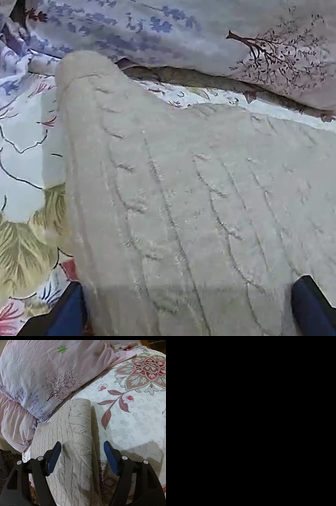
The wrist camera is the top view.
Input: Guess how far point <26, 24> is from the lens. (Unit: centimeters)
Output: 18.9 centimeters.
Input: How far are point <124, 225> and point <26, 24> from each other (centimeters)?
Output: 17.4 centimeters.
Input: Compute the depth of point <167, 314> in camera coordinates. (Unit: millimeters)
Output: 92 millimeters.
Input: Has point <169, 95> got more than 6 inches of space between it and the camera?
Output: Yes.
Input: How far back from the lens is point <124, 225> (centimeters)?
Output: 10.8 centimeters.
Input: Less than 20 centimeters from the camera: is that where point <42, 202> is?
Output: Yes.
